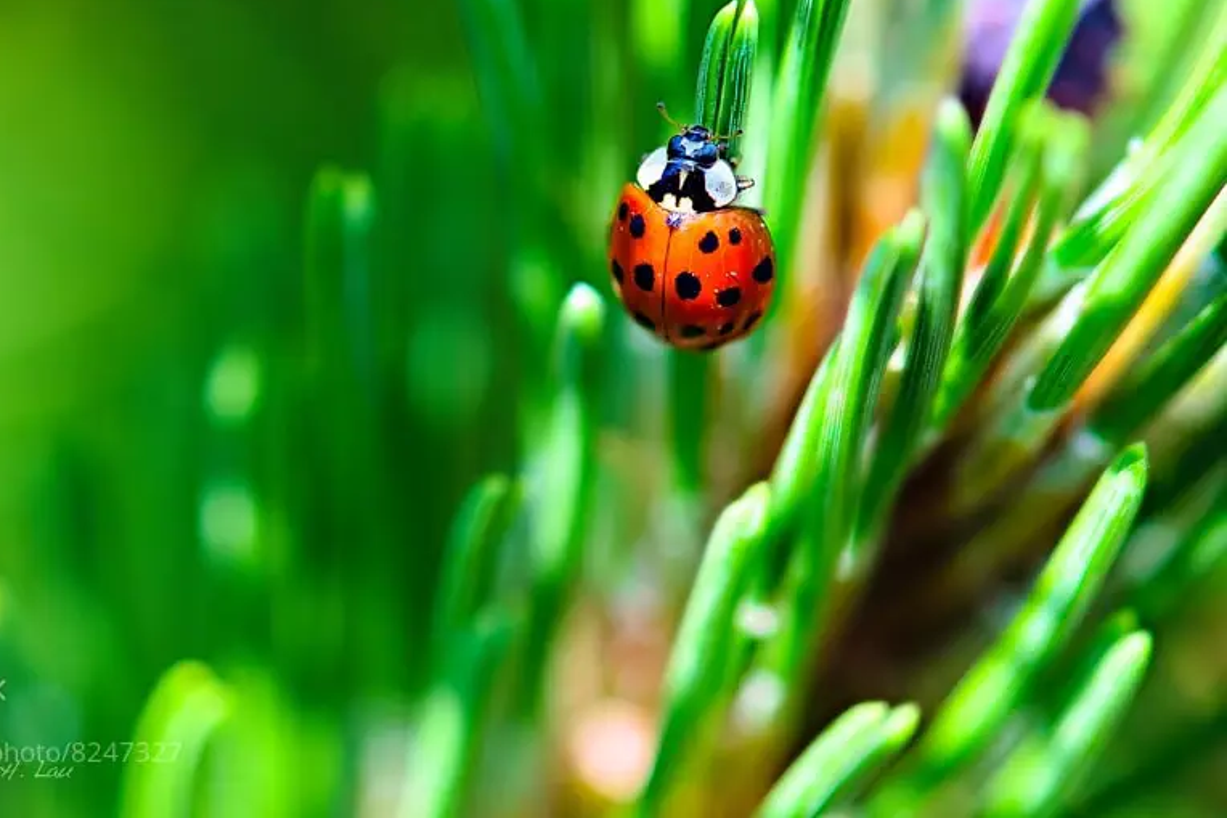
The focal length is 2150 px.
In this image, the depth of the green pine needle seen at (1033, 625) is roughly 6 cm.
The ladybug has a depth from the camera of 7 cm.
